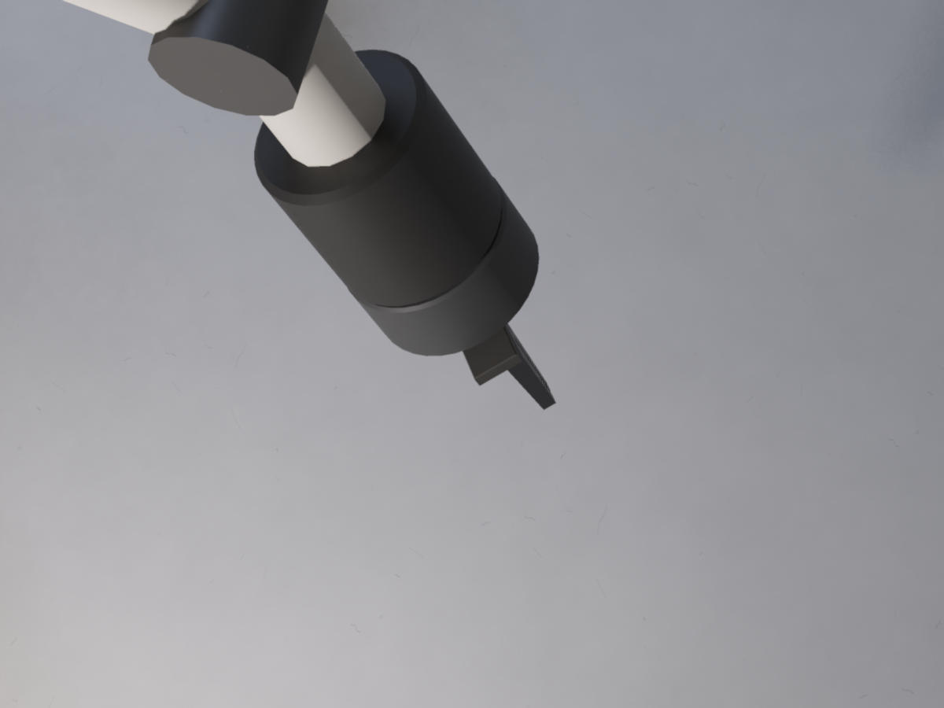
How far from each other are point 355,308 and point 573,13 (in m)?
0.21

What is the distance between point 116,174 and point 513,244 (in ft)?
1.31

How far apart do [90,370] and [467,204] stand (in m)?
0.39

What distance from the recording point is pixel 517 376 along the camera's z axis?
1.01 meters

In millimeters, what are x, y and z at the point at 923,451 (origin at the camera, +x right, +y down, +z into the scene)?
(236, 51, 1221)

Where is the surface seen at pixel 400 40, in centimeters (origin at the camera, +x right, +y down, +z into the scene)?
(-4.0, -17.5, 130.4)

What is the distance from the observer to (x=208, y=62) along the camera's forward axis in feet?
2.70

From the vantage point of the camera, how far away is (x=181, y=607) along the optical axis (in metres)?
1.19

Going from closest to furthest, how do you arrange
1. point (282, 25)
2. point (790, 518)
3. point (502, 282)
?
1. point (282, 25)
2. point (502, 282)
3. point (790, 518)

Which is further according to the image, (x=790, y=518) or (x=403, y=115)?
(x=790, y=518)

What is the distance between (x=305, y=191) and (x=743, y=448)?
414mm

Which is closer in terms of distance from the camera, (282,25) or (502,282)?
(282,25)

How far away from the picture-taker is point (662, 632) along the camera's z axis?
1187 mm

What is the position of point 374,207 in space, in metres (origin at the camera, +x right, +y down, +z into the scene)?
(-0.037, -0.055, 0.879)

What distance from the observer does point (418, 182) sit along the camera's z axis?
882 millimetres

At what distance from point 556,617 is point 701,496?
0.328ft

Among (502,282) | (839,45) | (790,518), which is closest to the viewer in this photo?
(502,282)

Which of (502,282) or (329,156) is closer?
(329,156)

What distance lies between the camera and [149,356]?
1238 mm

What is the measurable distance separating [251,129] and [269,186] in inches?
15.78

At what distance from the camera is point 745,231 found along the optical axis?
4.148 feet

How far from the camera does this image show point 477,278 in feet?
3.04

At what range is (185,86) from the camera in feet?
2.78
